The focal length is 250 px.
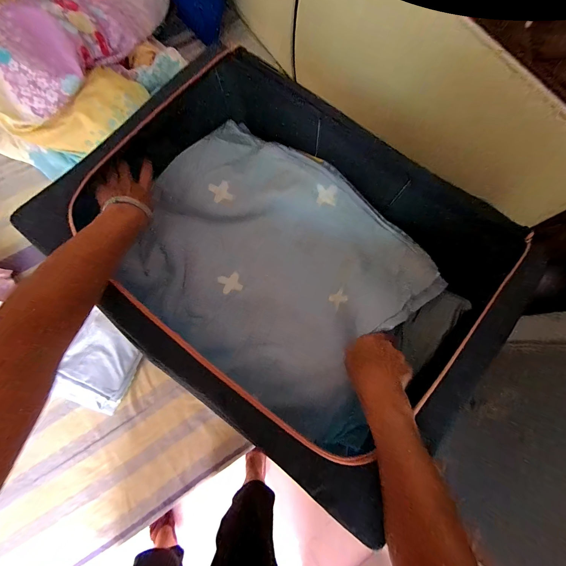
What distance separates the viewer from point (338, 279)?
473 millimetres

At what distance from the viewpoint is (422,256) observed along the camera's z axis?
18.01 inches

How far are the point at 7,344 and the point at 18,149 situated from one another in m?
0.998

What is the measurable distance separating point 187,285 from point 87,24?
0.817m

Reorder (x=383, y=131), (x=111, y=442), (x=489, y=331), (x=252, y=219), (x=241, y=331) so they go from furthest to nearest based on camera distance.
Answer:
(x=383, y=131) > (x=111, y=442) > (x=489, y=331) > (x=252, y=219) > (x=241, y=331)

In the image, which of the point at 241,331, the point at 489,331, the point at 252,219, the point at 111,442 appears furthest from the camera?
the point at 111,442

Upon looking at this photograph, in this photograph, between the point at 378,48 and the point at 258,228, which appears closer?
the point at 258,228

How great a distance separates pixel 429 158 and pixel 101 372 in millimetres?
1045

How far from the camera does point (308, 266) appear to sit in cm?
49.2

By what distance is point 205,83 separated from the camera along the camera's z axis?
45.1 centimetres

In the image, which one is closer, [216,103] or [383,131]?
[216,103]

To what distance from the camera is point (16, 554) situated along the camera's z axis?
1.861ft

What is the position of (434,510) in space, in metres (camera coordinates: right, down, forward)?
(0.144, 0.217, 0.241)

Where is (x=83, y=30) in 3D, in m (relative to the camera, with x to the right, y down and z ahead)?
(-0.531, -0.673, 0.667)

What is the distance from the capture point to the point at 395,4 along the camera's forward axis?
640 millimetres

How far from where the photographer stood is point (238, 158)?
0.502m

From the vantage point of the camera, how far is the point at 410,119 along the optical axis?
29.07 inches

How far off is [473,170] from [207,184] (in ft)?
2.074

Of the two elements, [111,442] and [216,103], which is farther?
[111,442]

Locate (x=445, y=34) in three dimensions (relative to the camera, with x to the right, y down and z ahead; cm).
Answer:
(39.1, -59.7, 61.1)

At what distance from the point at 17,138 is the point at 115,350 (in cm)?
74.4

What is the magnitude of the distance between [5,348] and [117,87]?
826mm

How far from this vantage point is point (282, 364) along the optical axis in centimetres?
41.5
